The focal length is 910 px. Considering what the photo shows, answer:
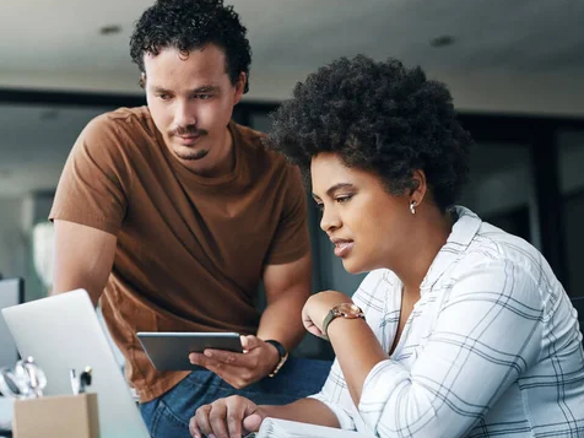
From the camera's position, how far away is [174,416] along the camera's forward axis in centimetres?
201

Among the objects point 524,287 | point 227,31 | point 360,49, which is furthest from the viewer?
point 360,49

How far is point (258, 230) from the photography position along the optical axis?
7.17 feet

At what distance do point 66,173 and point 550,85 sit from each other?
4.91 metres

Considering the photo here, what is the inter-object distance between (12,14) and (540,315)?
3.77 m

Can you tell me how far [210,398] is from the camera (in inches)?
79.5

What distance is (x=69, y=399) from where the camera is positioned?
94 cm

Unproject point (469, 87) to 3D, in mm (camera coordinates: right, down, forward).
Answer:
(1170, -866, 6074)

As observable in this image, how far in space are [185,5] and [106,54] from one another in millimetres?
3225

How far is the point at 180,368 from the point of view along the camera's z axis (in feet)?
5.96

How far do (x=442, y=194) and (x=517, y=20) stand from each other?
12.5ft

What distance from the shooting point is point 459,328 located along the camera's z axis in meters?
1.22

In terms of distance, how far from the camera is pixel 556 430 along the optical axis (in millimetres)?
1273

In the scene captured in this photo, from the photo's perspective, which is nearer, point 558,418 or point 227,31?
point 558,418

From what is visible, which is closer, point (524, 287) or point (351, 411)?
point (524, 287)

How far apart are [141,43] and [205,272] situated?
0.54 metres

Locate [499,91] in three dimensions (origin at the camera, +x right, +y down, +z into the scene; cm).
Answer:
(139, -85, 616)

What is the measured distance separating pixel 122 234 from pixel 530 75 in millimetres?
4710

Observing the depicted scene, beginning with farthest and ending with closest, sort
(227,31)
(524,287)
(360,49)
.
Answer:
(360,49)
(227,31)
(524,287)

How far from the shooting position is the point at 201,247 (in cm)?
213

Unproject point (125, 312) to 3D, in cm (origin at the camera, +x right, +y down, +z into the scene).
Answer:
(-38, 21, 207)

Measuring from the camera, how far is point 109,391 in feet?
3.38

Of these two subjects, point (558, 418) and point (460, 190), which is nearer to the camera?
point (558, 418)
